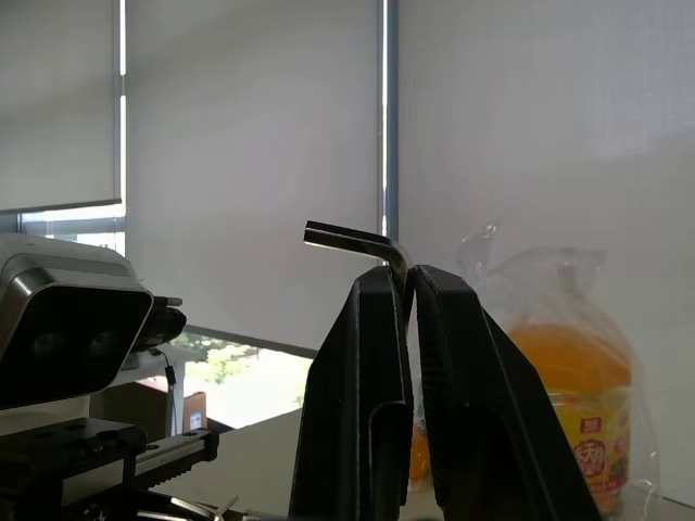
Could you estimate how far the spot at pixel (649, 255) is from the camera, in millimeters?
The camera is 500 millimeters from the spot at pixel (649, 255).

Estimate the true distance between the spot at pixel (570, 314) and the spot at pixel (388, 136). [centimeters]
That's roughly 45.5 centimeters.

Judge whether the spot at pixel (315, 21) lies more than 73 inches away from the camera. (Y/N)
N.

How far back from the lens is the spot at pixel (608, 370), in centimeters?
38.3 centimeters.

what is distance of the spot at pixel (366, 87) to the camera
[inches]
Somewhere near 31.1 inches.

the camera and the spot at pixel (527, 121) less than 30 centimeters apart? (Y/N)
N.

